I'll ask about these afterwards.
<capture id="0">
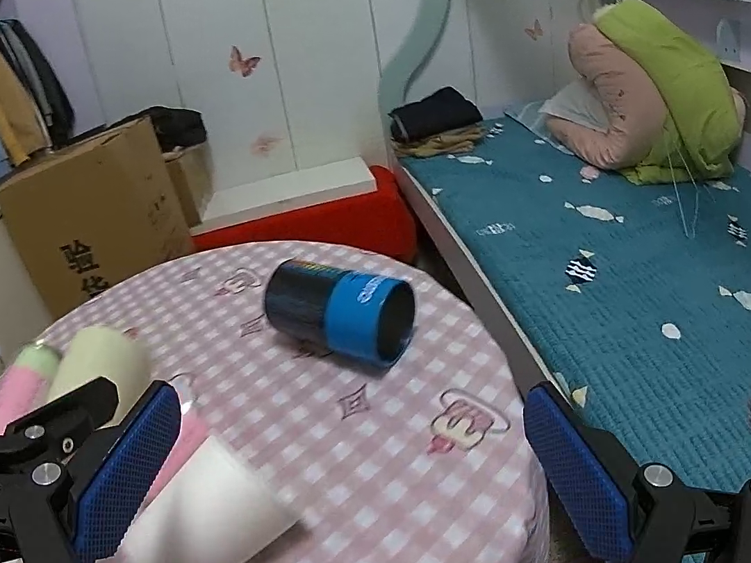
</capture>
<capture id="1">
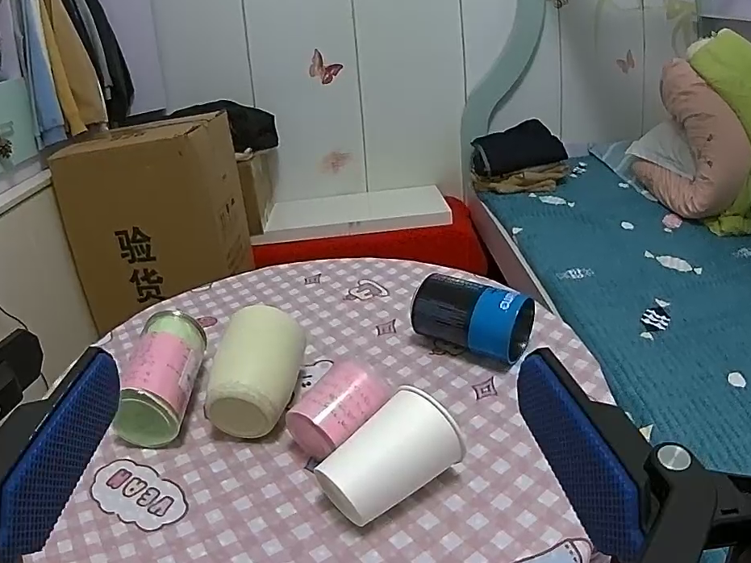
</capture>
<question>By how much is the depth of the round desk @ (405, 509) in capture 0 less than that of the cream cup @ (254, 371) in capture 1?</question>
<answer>16.4 cm.</answer>
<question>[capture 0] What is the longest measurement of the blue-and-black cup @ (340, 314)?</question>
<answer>About 12.3 cm.</answer>
